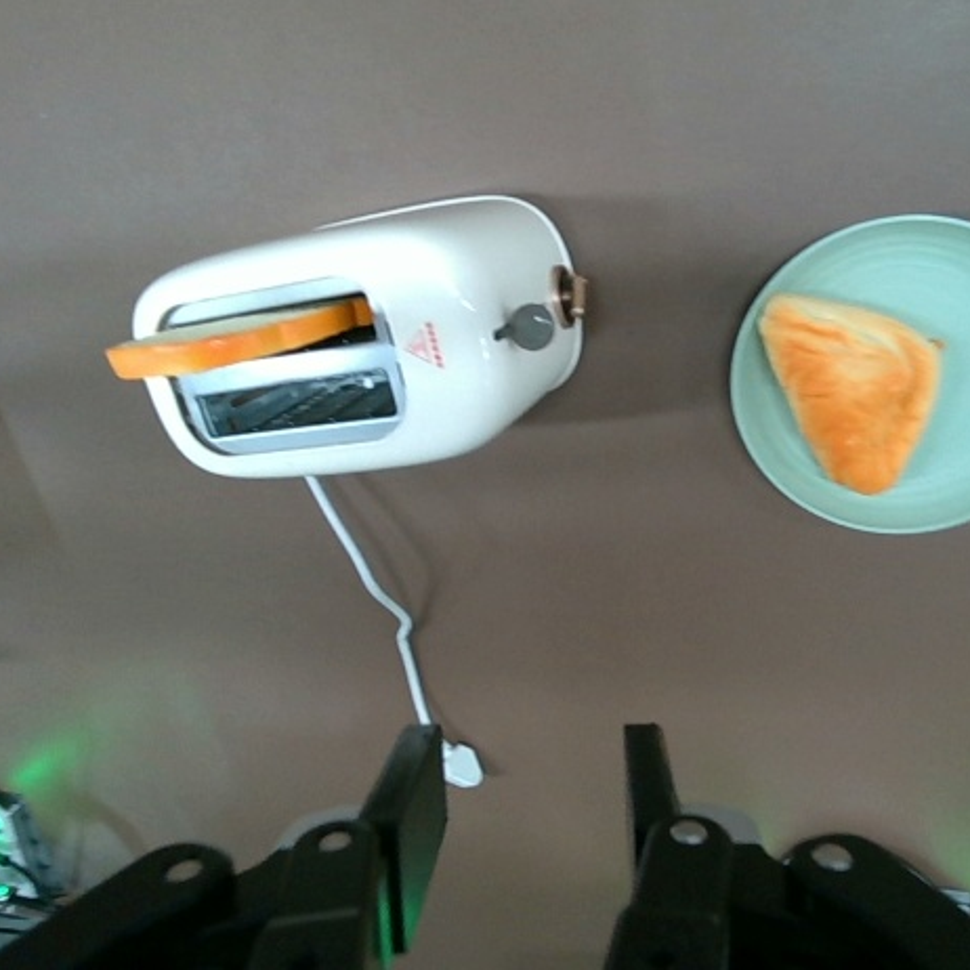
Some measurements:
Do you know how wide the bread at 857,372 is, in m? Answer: 0.104 meters
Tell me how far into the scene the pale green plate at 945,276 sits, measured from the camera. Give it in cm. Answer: 47.1 centimeters
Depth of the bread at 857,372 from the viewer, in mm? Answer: 468 millimeters
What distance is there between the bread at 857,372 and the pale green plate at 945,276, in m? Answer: 0.078 meters
